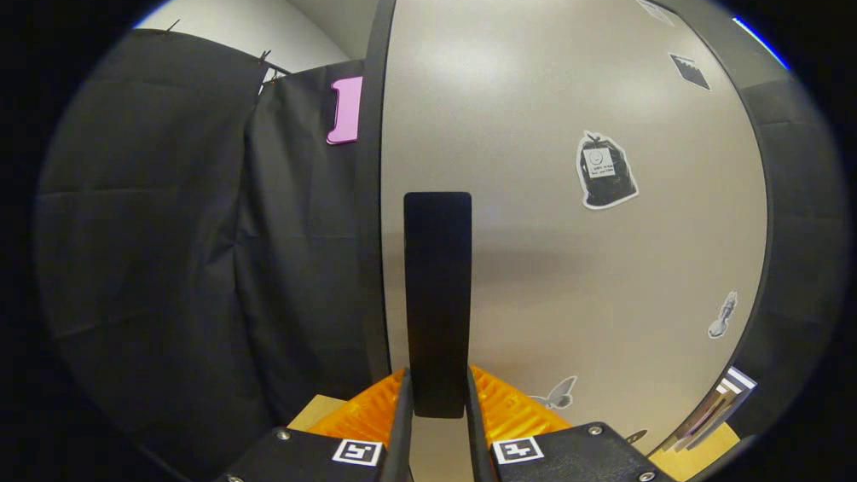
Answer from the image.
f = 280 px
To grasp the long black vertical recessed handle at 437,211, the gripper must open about 2.8 centimetres.
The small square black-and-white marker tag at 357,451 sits 6.0 centimetres from the camera.
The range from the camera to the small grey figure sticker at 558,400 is 16.5 centimetres.
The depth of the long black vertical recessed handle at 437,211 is 11.5 centimetres.
